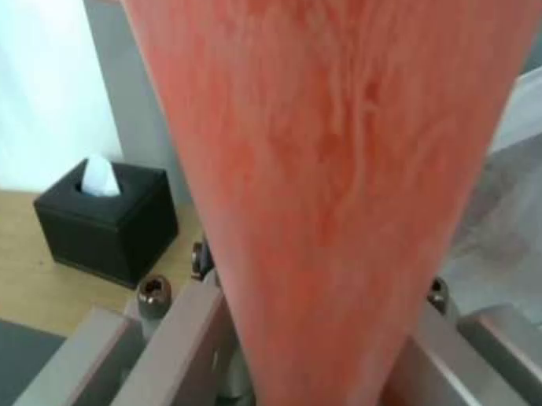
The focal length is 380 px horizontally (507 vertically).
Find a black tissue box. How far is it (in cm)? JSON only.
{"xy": [112, 238], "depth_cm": 55.5}
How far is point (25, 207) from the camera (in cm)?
84.6
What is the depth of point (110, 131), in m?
0.738
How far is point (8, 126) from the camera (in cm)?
85.3
